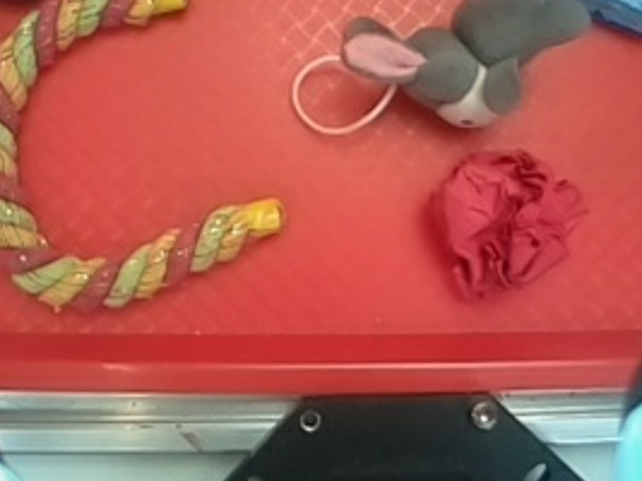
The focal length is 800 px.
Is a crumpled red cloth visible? yes
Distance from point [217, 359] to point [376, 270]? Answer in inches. 2.5
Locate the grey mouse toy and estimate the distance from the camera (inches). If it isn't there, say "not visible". [448, 56], 9.8 in
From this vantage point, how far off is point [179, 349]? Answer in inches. 11.3
